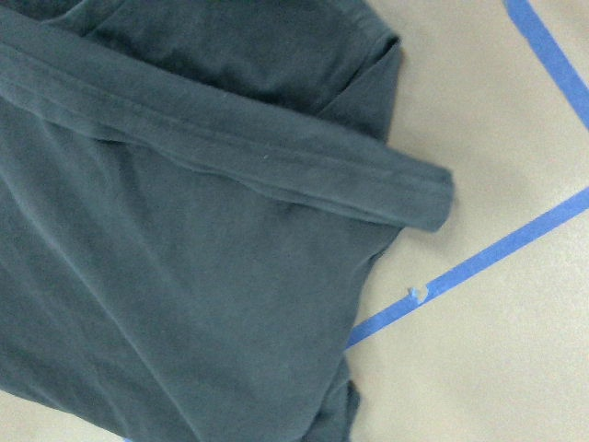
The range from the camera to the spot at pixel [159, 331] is 284 millimeters.
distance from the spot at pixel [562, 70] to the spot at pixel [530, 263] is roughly 102 millimeters
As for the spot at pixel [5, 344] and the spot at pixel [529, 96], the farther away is the spot at pixel [5, 344].
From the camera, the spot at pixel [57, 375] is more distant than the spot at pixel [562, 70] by 113 millimeters.
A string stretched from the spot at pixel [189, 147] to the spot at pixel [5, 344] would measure 228 millimeters.
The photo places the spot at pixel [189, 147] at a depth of 235 millimeters.
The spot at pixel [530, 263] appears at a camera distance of 236 millimeters.
